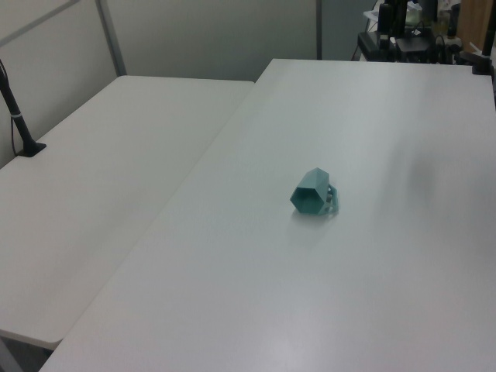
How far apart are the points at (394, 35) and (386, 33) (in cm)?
10.6
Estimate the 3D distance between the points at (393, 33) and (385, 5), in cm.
14.4
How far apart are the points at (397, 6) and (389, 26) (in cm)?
4.8
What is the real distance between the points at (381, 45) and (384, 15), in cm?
6.9
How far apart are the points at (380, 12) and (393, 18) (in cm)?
4.3
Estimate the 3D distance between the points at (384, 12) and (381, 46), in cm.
7.9
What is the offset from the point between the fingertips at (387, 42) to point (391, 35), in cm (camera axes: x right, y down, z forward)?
1.8, -2.6, 3.0
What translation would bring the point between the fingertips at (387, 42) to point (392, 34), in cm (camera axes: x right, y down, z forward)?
2.0, -2.7, 2.8
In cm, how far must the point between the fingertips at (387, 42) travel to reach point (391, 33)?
4.4
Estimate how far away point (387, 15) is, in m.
1.027
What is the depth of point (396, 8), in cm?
105.6
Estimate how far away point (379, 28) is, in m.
1.049
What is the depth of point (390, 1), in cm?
104.0
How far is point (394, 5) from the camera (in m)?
1.058
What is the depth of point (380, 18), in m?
1.038
